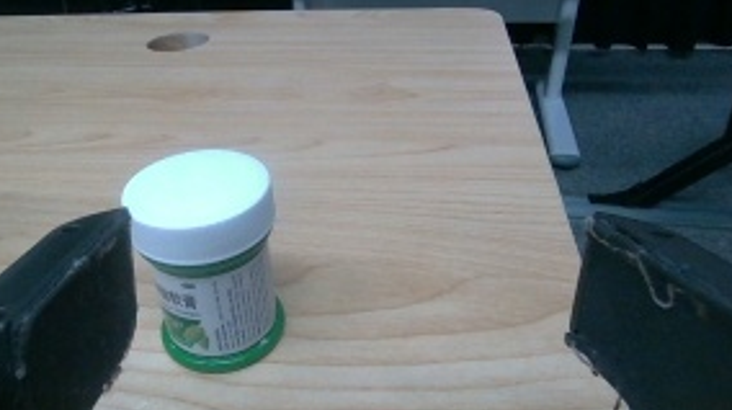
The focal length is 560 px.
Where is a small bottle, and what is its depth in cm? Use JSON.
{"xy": [197, 197], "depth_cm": 14.9}
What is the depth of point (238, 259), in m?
0.148
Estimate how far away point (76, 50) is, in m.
0.442
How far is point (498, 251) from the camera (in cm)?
20.5
